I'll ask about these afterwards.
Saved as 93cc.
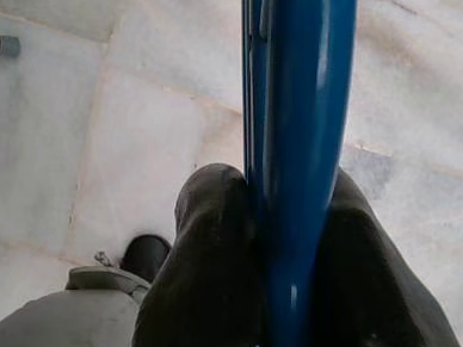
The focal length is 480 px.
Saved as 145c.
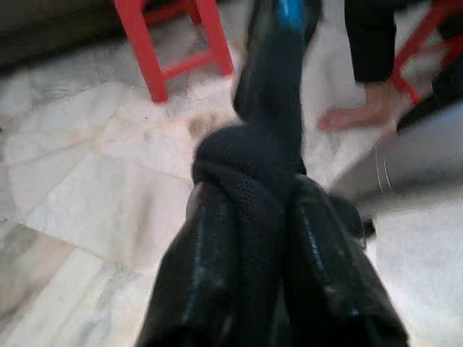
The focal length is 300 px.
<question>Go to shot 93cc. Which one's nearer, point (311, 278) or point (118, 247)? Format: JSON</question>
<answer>{"value": "point (311, 278)"}</answer>
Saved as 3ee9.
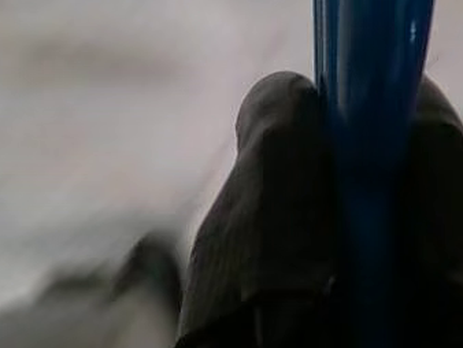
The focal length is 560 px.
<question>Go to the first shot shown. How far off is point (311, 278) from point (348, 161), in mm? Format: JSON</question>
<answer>{"value_mm": 586}</answer>
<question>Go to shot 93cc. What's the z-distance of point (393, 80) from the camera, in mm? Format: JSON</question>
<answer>{"value_mm": 648}</answer>
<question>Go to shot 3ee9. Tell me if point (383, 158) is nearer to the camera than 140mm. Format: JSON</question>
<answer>{"value": true}</answer>
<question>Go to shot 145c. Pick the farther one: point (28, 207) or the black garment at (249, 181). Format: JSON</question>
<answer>{"value": "point (28, 207)"}</answer>
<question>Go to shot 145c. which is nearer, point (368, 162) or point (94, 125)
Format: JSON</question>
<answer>{"value": "point (368, 162)"}</answer>
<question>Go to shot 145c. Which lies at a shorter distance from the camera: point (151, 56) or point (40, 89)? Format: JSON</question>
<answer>{"value": "point (151, 56)"}</answer>
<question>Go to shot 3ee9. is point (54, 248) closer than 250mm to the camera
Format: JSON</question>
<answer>{"value": false}</answer>
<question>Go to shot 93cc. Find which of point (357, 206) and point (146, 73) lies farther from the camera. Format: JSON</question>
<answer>{"value": "point (146, 73)"}</answer>
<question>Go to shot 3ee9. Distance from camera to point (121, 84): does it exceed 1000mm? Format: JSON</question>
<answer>{"value": false}</answer>
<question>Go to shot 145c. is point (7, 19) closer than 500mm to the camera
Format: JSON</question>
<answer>{"value": false}</answer>
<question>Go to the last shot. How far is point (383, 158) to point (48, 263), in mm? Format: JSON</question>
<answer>{"value_mm": 582}</answer>
